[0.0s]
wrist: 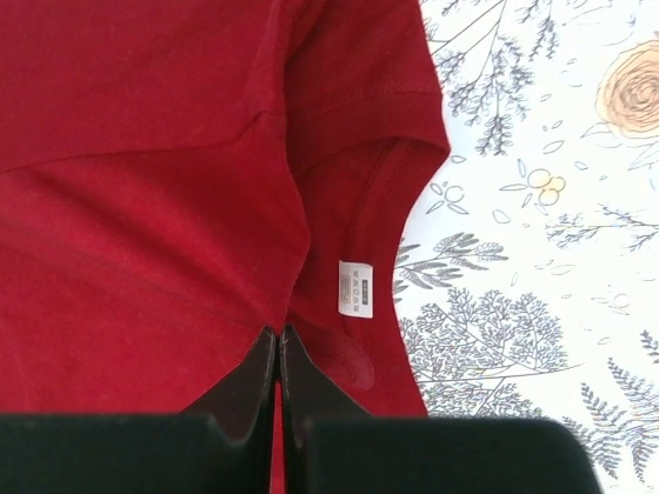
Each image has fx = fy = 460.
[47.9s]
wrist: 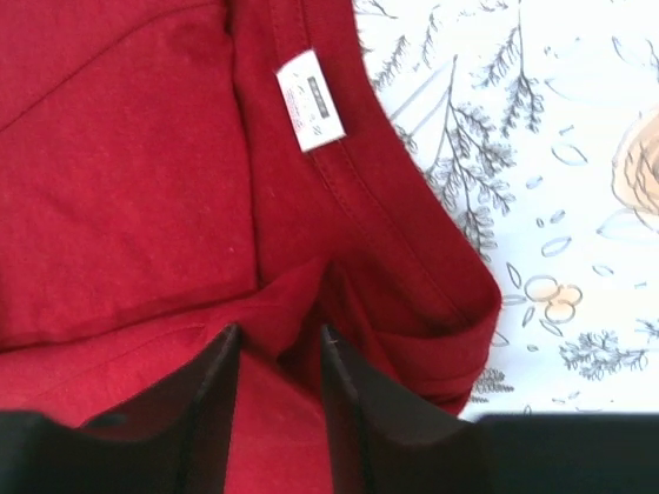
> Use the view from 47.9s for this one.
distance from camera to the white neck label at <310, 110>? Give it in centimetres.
14.0 cm
